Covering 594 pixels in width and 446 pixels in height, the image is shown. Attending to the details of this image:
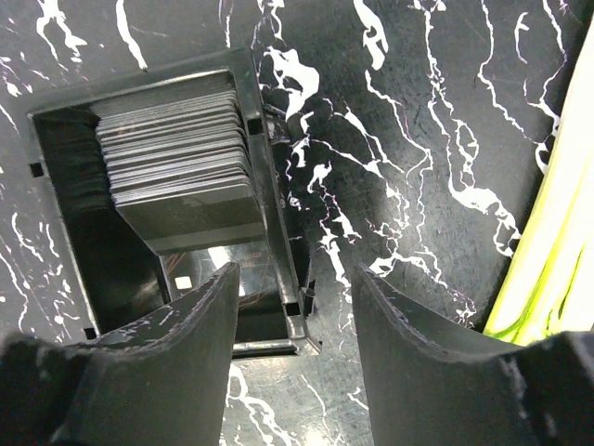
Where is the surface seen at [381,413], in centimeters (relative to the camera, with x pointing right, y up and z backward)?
(2.1, -4.8, -9.3)

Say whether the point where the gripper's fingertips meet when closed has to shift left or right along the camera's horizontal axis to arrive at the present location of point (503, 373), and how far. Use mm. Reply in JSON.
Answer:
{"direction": "right", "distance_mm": 27}

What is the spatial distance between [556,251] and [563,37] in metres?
0.125

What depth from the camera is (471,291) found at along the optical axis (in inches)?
9.88

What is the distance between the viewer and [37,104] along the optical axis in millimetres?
169

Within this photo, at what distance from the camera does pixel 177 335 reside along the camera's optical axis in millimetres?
78

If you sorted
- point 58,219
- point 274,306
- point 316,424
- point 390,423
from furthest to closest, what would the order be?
point 316,424 → point 274,306 → point 58,219 → point 390,423

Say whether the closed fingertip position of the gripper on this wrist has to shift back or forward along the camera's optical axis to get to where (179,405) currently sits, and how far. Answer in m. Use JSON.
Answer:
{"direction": "back", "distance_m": 0.078}

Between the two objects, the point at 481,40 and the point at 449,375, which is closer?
the point at 449,375

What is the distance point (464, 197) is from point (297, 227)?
112mm

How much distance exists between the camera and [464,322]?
0.257 metres

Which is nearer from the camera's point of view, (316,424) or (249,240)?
(249,240)

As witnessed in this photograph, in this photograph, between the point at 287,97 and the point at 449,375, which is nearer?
the point at 449,375

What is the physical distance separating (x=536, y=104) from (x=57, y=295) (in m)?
0.365

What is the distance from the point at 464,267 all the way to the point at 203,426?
0.690 feet

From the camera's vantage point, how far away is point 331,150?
23.8 cm

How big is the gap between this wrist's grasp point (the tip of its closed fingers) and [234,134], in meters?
0.096

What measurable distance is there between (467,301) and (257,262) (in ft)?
0.490

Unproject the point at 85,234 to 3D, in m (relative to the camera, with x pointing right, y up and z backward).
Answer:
(-0.115, -0.004, -0.193)

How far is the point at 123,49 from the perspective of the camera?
0.235m

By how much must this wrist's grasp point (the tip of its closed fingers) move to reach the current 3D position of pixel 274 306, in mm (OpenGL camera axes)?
(-17, -37, -108)

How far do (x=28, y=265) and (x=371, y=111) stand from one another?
280 millimetres

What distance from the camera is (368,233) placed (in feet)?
0.815

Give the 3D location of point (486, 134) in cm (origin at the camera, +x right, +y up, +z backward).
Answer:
(11.7, 5.8, -22.7)

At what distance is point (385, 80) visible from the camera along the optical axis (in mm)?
225

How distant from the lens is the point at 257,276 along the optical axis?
0.257 meters

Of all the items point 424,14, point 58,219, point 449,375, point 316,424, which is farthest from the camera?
point 316,424
